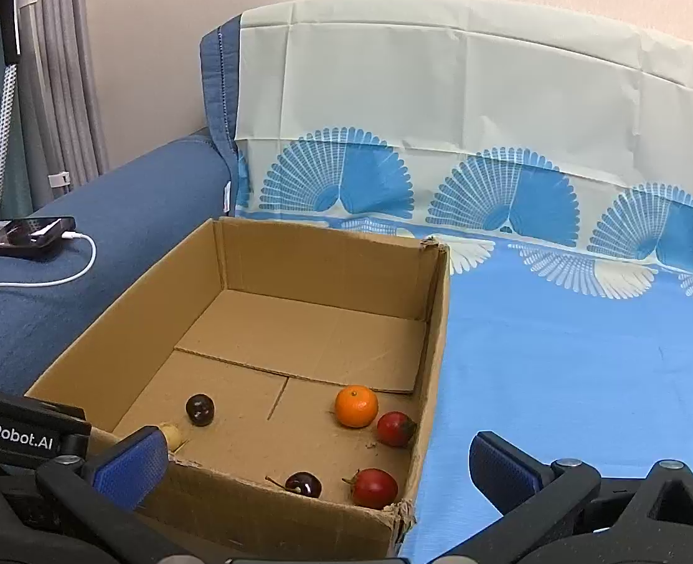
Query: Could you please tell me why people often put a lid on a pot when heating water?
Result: A lid keeps the heat in, so the water boils sooner.
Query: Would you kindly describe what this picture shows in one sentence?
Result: A robot gripper is positioned around an open cardboard box holding several small fruit-like items, set on a blue sofa partly covered with a blue and white patterned sheet.
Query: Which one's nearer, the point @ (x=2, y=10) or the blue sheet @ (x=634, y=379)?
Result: The blue sheet.
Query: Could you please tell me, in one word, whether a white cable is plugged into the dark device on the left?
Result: Yes
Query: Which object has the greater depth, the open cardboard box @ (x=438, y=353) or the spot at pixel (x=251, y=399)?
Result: The spot at pixel (x=251, y=399).
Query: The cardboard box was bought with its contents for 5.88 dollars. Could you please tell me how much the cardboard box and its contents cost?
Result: The cardboard box and its contents cost 5.88 dollars.
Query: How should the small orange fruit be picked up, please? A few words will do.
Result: Gently, without squeezing it.
